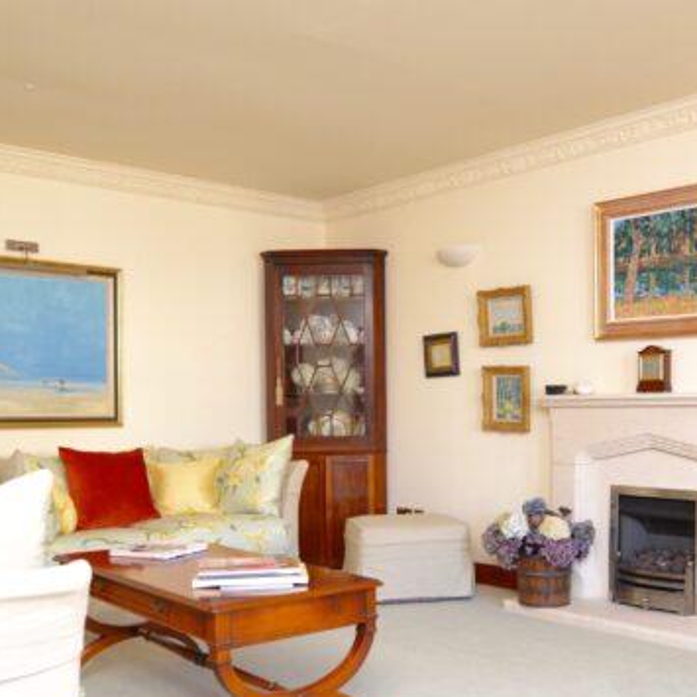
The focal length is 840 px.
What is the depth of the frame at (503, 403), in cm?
480.2
